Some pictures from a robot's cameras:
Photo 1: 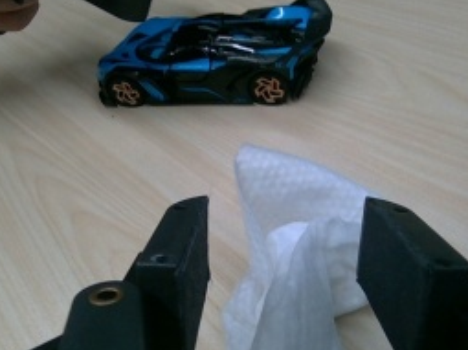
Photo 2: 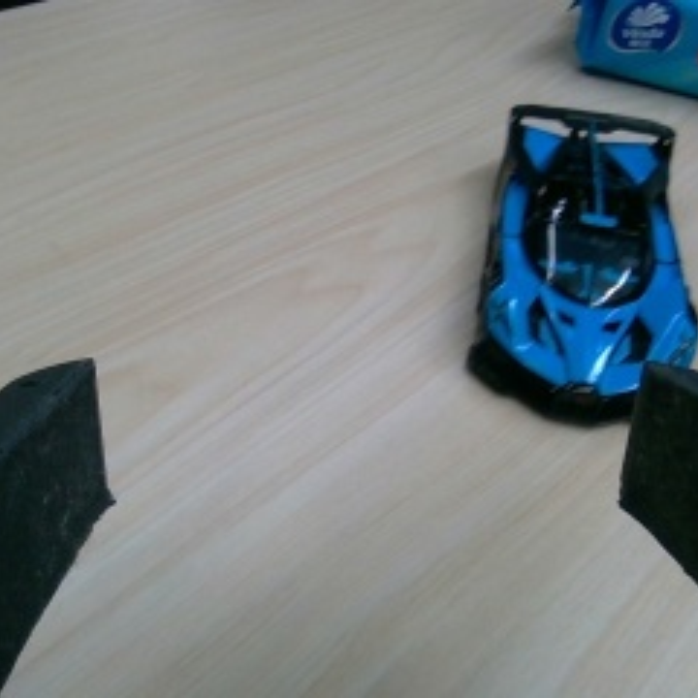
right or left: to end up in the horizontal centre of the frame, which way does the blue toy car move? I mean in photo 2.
Left

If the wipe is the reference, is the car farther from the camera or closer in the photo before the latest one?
Farther

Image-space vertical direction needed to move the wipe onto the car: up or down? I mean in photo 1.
Up

